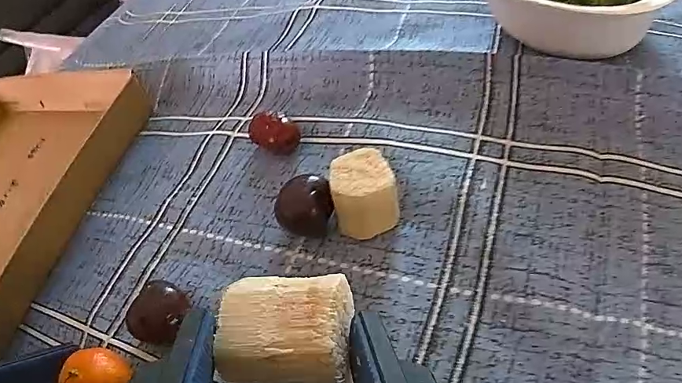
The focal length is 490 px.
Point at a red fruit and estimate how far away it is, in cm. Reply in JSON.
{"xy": [276, 134], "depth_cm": 25.8}
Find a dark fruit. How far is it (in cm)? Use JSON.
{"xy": [303, 205], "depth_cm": 21.5}
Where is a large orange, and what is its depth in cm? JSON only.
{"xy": [93, 375], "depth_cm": 17.7}
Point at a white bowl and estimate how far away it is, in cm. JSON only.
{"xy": [573, 31], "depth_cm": 21.3}
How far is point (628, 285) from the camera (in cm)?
15.4
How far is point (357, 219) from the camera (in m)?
0.207
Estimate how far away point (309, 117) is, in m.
0.279
